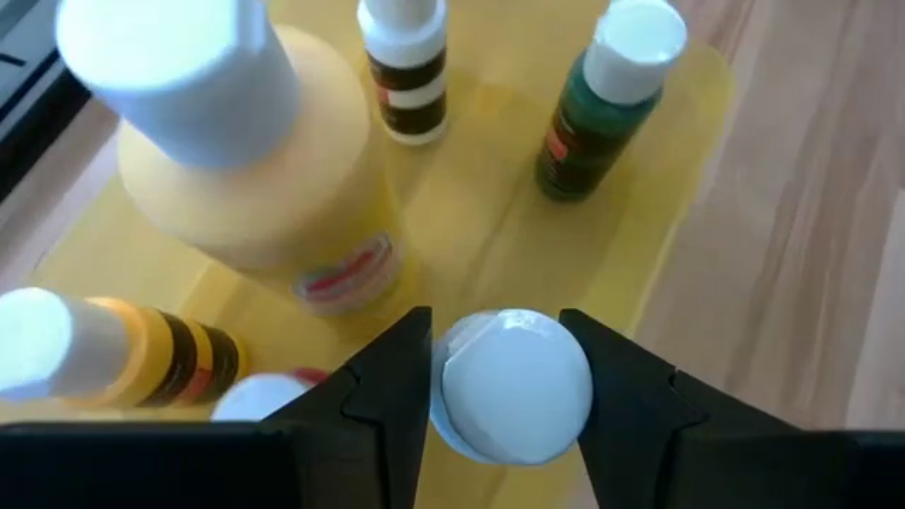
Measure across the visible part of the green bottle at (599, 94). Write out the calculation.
Physical size: about 3.0 cm
Endpoints: (568, 79), (645, 117)
Size in the image = sqrt((645 - 568)^2 + (117 - 79)^2) = 86 px
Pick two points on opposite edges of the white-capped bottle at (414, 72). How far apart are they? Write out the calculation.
Physical size: about 3.0 cm
Endpoints: (371, 72), (444, 72)
Size in the image = 444 - 371 = 73 px
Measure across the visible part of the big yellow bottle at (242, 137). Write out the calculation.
Physical size: about 4.7 cm
Endpoints: (186, 240), (301, 31)
Size in the image = sqrt((301 - 186)^2 + (240 - 31)^2) = 239 px
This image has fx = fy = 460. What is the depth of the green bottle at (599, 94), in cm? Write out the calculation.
Depth = focal length * physical size / size in the image = 460 * 3.0 / 86 = 16.0 cm
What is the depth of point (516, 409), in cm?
7.8
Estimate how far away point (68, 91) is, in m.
0.24
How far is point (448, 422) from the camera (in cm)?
8.1
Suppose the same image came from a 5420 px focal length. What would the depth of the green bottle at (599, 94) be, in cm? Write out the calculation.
Depth = focal length * physical size / size in the image = 5420 * 3.0 / 86 = 189.1 cm
